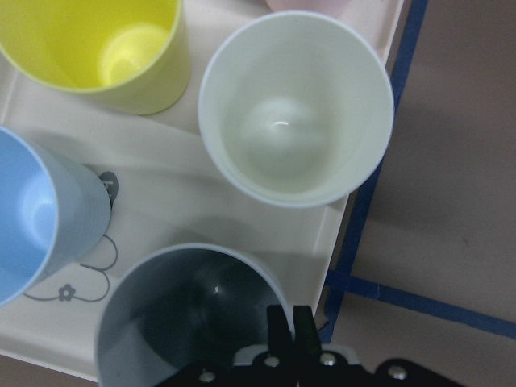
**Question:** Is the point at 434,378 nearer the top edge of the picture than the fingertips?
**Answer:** no

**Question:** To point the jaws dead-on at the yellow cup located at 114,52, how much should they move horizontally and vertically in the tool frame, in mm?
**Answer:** 100 mm left and 134 mm up

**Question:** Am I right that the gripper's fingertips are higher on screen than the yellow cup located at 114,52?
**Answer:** no

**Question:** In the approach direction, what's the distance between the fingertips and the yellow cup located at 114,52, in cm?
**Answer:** 7.8 cm

